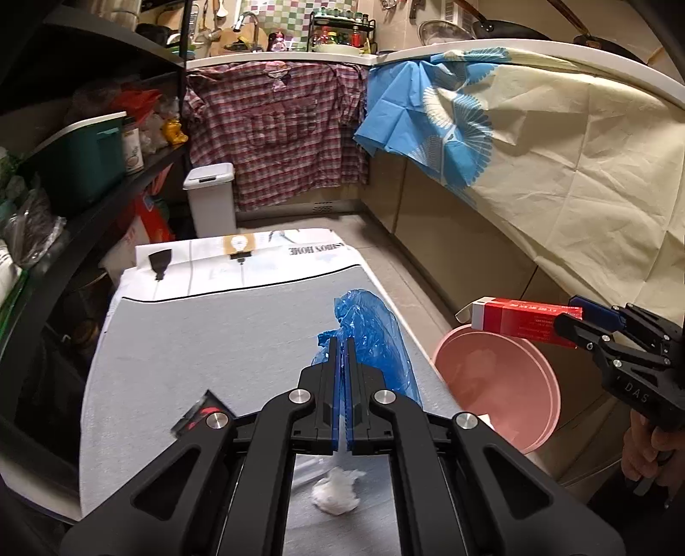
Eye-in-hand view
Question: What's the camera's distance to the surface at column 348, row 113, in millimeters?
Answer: ~961 millimeters

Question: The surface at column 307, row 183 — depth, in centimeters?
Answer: ~116.7 centimeters

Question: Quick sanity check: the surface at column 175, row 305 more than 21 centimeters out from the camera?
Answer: yep

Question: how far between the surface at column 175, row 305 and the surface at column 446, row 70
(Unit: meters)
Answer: ~0.827 meters

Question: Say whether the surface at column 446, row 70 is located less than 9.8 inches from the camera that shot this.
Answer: nope

